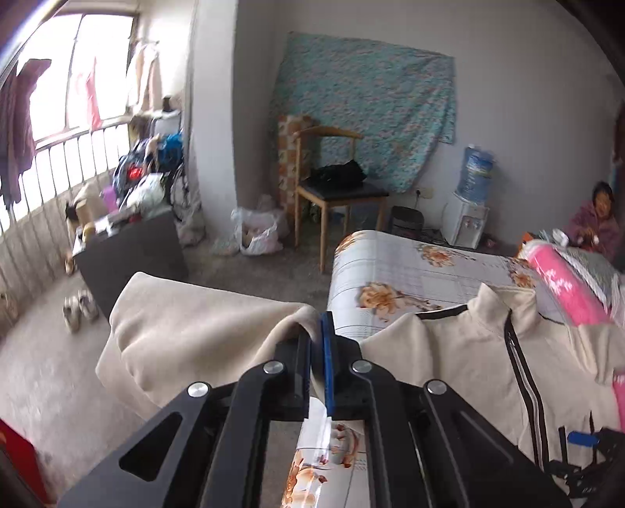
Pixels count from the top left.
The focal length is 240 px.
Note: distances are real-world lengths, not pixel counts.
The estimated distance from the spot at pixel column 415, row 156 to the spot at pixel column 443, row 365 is 168.2 cm.
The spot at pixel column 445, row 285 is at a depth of 46.5 cm.
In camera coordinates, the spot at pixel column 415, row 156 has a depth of 155.4 cm.
